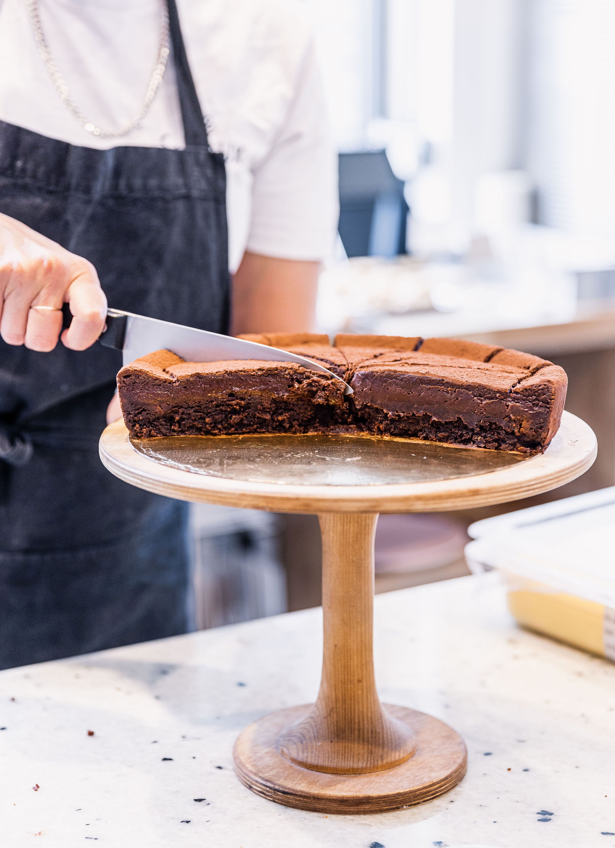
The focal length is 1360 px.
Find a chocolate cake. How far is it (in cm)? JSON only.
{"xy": [376, 381], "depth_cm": 83.6}
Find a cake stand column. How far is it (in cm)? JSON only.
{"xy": [347, 666], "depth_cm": 77.5}
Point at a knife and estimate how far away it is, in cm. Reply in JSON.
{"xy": [190, 343], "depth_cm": 86.2}
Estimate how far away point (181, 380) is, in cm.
82.6
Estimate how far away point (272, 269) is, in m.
1.10
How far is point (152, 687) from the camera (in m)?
0.87
